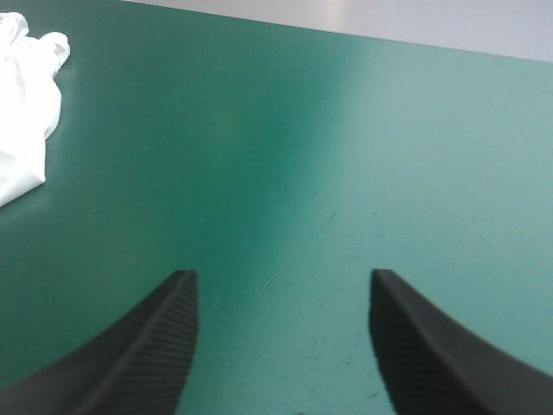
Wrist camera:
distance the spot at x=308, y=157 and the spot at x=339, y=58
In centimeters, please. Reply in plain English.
Measured point to point, the spot at x=308, y=157 and the spot at x=339, y=58 are 23 centimeters apart.
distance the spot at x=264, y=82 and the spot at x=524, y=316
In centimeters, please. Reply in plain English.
Measured point to point, the spot at x=264, y=82 and the spot at x=524, y=316 are 37 centimeters apart.
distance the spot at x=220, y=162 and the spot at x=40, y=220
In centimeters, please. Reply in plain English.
Measured point to point, the spot at x=220, y=162 and the spot at x=40, y=220 are 16 centimeters apart.
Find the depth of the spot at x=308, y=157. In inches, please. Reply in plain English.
The camera is separated from the spot at x=308, y=157 by 17 inches.
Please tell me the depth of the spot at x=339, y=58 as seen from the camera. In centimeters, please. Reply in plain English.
The depth of the spot at x=339, y=58 is 59 centimeters.
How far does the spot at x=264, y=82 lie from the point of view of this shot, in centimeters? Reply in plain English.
The spot at x=264, y=82 sits 53 centimeters from the camera.
